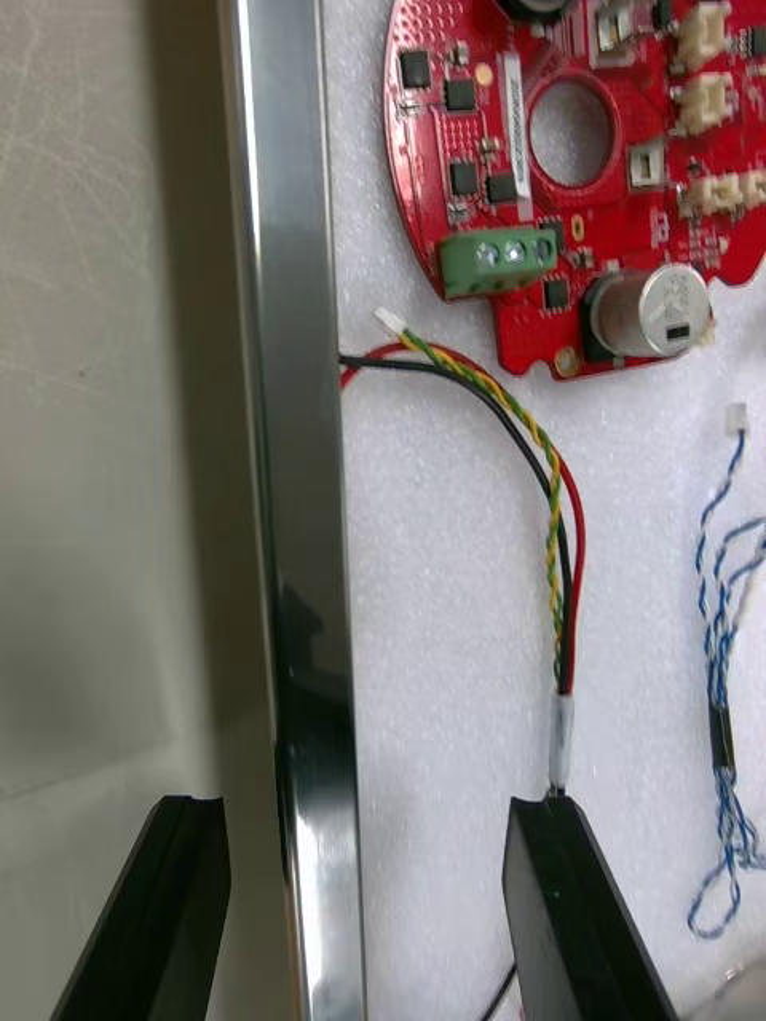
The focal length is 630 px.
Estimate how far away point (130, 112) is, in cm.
9.5
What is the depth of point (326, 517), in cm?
9.1
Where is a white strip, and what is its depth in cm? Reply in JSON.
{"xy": [511, 98], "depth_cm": 11.2}
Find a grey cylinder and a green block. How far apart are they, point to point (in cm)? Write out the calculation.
Grey cylinder: at (647, 313), depth ≈ 11.1 cm
Green block: at (501, 260), depth ≈ 10.7 cm
Difference across the image ≈ 2.8 cm
Depth difference = 11.1 − 10.7 = 0.4 cm
Total distance = √(difference across the image² + depth difference²) = √(2.8² + 0.4²) = 2.8 cm
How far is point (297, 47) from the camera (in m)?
0.08
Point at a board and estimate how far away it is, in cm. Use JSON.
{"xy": [559, 176], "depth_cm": 12.1}
